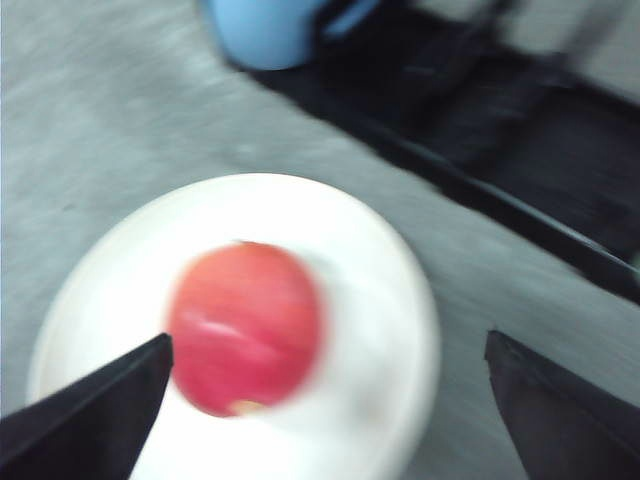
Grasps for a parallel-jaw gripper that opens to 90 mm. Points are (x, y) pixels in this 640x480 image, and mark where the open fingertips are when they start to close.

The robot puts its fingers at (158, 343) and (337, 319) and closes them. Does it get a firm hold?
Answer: Yes

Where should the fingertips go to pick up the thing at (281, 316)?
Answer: [[162, 355], [335, 297]]

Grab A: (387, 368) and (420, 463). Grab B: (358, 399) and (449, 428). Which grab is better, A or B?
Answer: B

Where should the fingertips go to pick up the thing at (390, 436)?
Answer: [[349, 388], [458, 447]]

